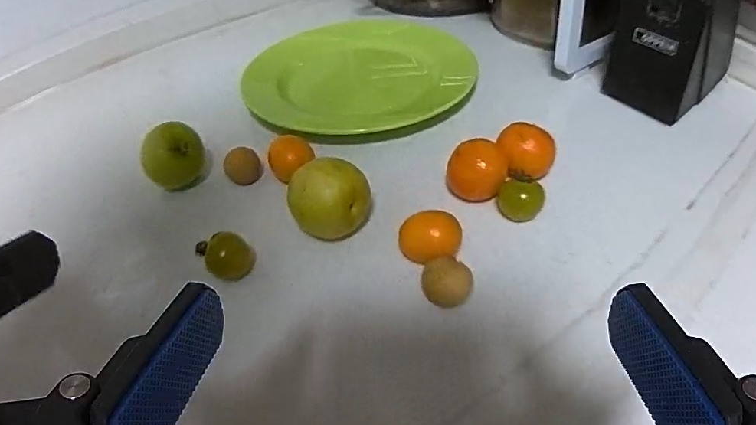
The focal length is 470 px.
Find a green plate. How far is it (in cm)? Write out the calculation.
Pixel: (364, 76)
Edge pixels: (241, 85), (477, 70)
Apparent span = sqrt((477 - 241)^2 + (85 - 70)^2) = 236 px
Real span: about 21.8 cm
Depth = focal length * real span / apparent span = 470 * 21.8 / 236 = 43.4 cm
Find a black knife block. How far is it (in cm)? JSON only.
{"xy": [670, 52], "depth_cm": 35.7}
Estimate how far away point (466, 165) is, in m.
0.30
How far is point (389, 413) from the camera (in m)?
0.20
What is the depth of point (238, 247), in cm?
25.5
